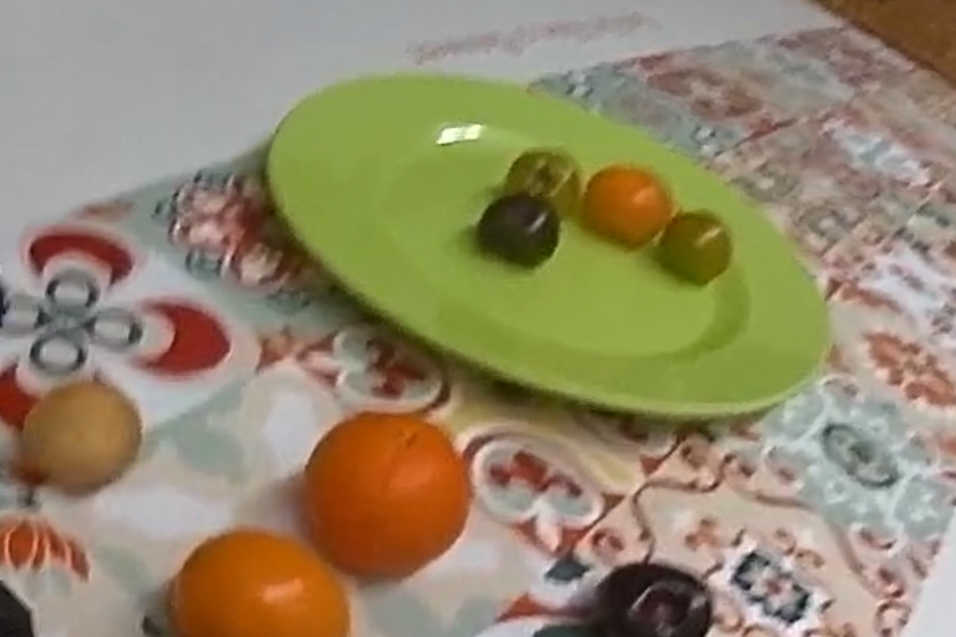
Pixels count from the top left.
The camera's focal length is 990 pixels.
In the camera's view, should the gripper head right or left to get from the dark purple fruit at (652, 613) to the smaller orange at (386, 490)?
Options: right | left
left
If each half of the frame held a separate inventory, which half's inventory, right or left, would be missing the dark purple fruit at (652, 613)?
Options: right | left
left
